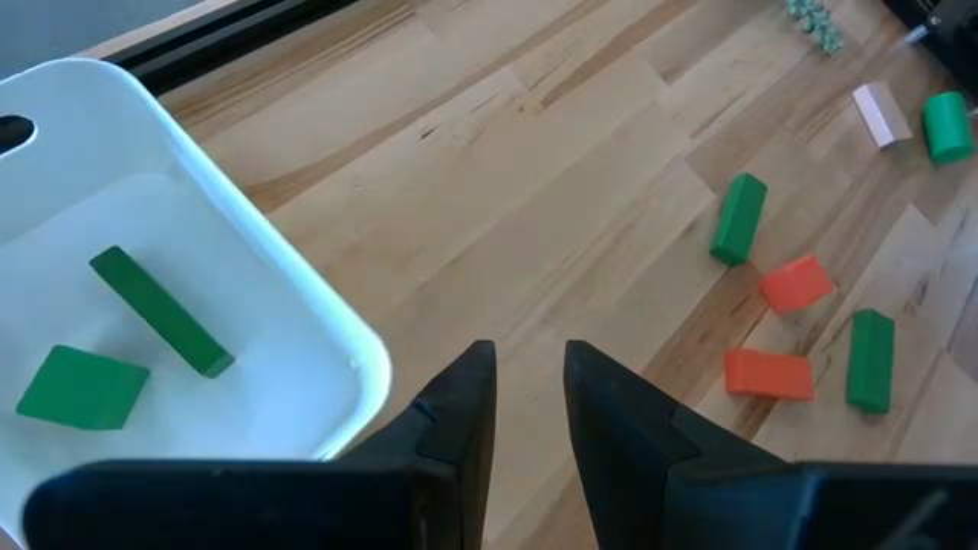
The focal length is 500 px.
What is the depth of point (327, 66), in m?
0.326
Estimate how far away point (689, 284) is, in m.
0.358
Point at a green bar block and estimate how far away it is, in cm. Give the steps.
Position in the image: (119, 272)
Endpoints: (103, 253), (221, 371)
Size in the image = √((221 - 103)² + (371 - 253)²) = 167 px
Actual size ≈ 7.9 cm
Depth = focal length · actual size / size in the image = 500 · 7.9 / 167 = 23.7 cm
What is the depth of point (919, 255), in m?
0.438
